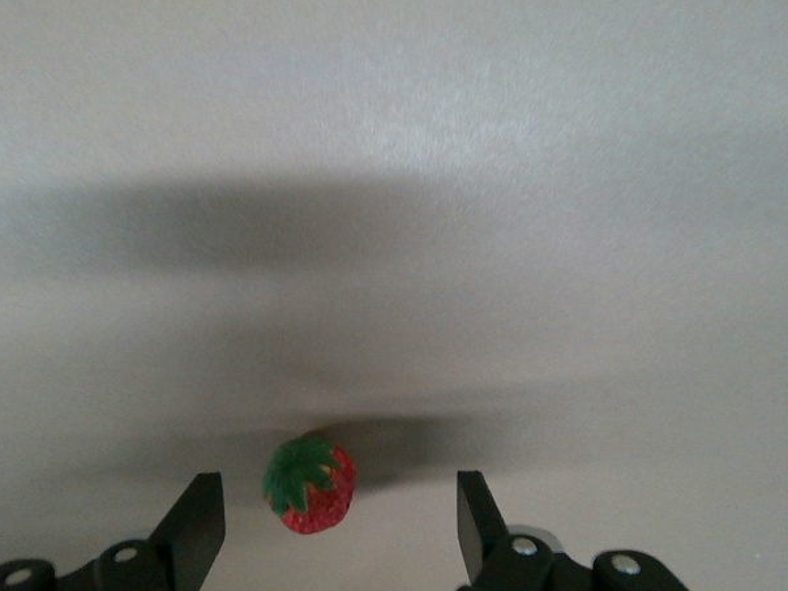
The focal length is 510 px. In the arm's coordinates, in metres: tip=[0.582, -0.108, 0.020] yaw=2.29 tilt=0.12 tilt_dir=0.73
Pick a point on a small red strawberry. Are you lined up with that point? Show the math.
Small red strawberry: pixel (311, 475)
Going straight down, the gripper lands at: (341, 470)
Error right in the image ~ -0.009 m
Error up in the image ~ 0.002 m
Image right, in the arm's axes = (cos(yaw), sin(yaw)) = (cos(2.29), sin(2.29)) = (-0.659, 0.752)
Image up, in the arm's axes = (-sin(yaw), cos(yaw)) = (-0.752, -0.659)
Move = error right * image right + error up * image up = -0.009 * (-0.659, 0.752) + 0.002 * (-0.752, -0.659) = (0.004, -0.008) m
Goal = tip + move = (0.582, -0.108) + (0.004, -0.008) = (0.586, -0.116) m
Distance to move = sqrt(0.004**2 + (-0.008)**2) = 0.009 m
Lined up (within 0.02 m)? 0.009 < 0.02, so yes
